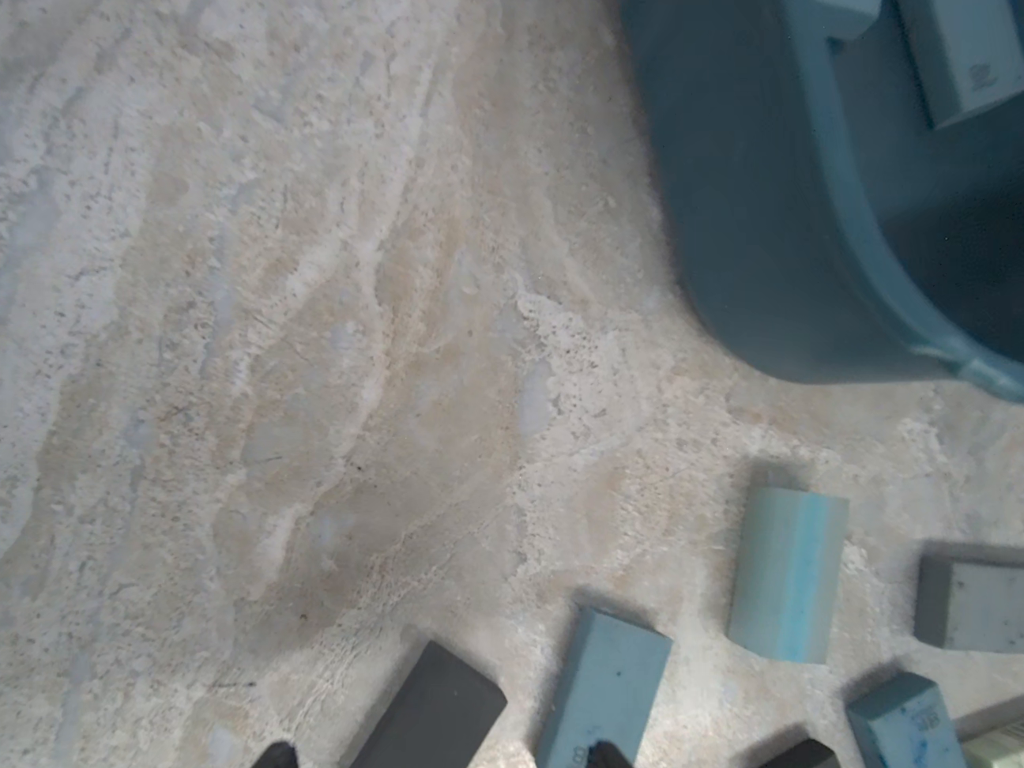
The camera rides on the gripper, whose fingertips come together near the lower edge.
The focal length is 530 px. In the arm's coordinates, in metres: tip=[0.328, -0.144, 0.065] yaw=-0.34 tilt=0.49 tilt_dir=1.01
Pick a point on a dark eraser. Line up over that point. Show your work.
Dark eraser: pixel (442, 712)
Going straight down, the gripper lands at: (426, 670)
Gap right in the picture ≈ 0.004 m
Gap up in the picture ≈ -0.010 m
Picture right, in the arm's axes = (cos(yaw), sin(yaw)) = (cos(-0.34), sin(-0.34)) = (0.943, -0.333)
Picture up, in the arm's axes = (-sin(yaw), cos(yaw)) = (0.333, 0.943)
Move = gap right × picture right + gap up × picture up = 0.004 × (0.943, -0.333) + (-0.010) × (0.333, 0.943) = (0.000, -0.011) m
Target = tip + move = (0.328, -0.144) + (0.000, -0.011) = (0.328, -0.155) m
Distance to move = √(0.000² + (-0.011)²) = 0.011 m
Lined up before the move (within 0.02 m)? 0.011 < 0.02, so yes
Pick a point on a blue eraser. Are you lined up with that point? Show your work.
Blue eraser: pixel (616, 656)
Going straight down, the gripper lands at: (426, 670)
Gap right in the picture ≈ 0.052 m
Gap up in the picture ≈ 0.001 m
Picture right, in the arm's axes = (cos(yaw), sin(yaw)) = (cos(-0.34), sin(-0.34)) = (0.943, -0.333)
Picture up, in the arm's axes = (-sin(yaw), cos(yaw)) = (0.333, 0.943)
Move = gap right × picture right + gap up × picture up = 0.052 × (0.943, -0.333) + 0.001 × (0.333, 0.943) = (0.049, -0.016) m
Target = tip + move = (0.328, -0.144) + (0.049, -0.016) = (0.377, -0.160) m
Distance to move = √(0.049² + (-0.016)²) = 0.052 m
Lined up (within 0.02 m)? 0.052 ≥ 0.02, so no
